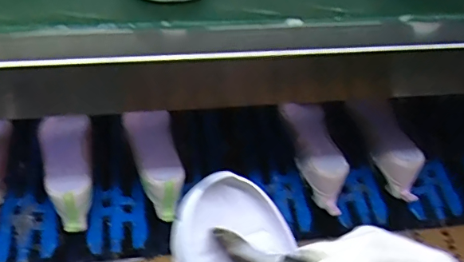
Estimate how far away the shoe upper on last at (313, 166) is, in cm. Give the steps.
Opposite edges: (286, 103), (339, 215)
True span ~ 20.9 cm
Span in pixels = sqrt((339 - 286)**2 + (215 - 103)**2) = 124 px
Focal length ~ 460 px
Distance from the camera = focal length * true span / span in pixels = 460 * 20.9 / 124 = 77.5 cm
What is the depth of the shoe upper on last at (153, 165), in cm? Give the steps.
Opposite edges: (142, 111), (172, 221)
True span ~ 19.0 cm
Span in pixels = sqrt((172 - 142)**2 + (221 - 111)**2) = 114 px
Distance from the camera = focal length * true span / span in pixels = 460 * 19.0 / 114 = 76.7 cm
